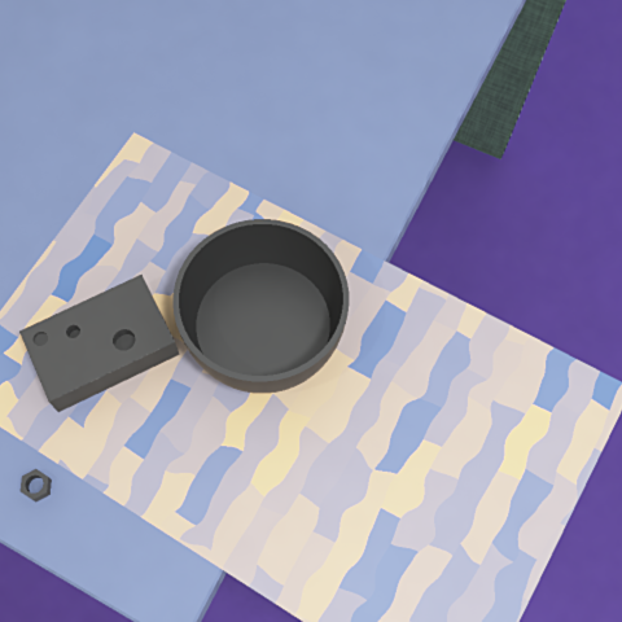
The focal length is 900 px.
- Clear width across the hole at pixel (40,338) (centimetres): 1.1
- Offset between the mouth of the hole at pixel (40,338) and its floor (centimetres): 0.4
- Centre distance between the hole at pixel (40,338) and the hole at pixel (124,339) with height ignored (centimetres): 6.2
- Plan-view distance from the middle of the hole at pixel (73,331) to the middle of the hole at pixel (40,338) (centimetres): 2.4
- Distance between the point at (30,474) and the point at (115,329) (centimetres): 12.0
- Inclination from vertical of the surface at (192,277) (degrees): 5
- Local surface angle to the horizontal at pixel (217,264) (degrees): 79
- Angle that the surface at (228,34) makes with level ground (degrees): 0
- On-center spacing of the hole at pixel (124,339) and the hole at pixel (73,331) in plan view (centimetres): 3.9
